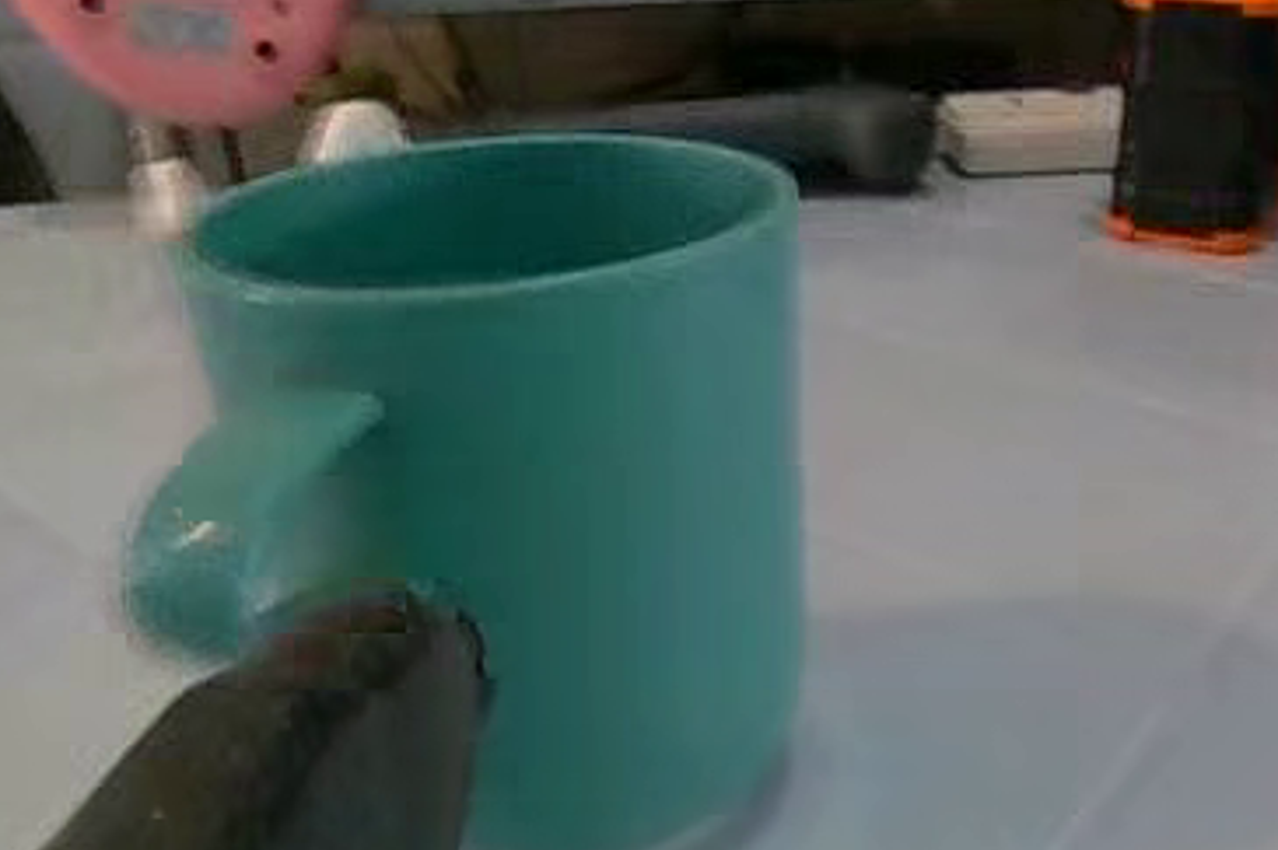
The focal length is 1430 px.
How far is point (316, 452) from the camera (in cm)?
15.4
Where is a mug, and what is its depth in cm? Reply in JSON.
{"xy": [544, 477], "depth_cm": 17.1}
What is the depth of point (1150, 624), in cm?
27.8
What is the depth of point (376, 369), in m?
0.159
